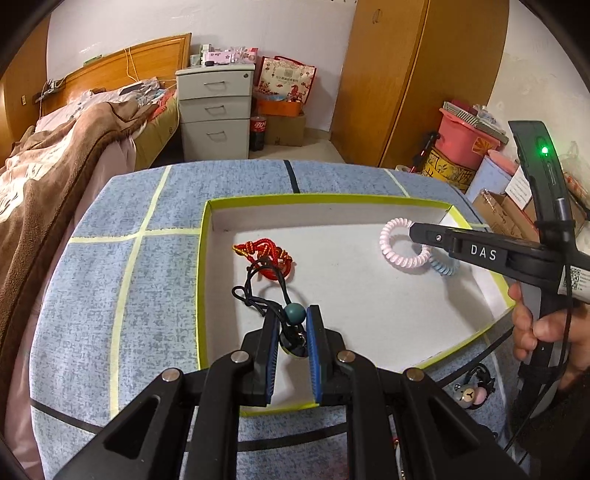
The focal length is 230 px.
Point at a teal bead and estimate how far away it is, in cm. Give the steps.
Pixel: (295, 310)
Edge pixels: (292, 302), (299, 324)
Span in pixels = √((299 − 292)² + (324 − 302)²) = 23 px
Physical span ≈ 1.2 cm
Distance from the camera = focal length × physical span / span in pixels = 230 × 1.2 / 23 = 12.0 cm
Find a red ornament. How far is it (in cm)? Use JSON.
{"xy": [265, 249], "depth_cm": 15.4}
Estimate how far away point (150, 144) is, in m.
0.716
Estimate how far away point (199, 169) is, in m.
0.250
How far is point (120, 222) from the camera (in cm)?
18.2
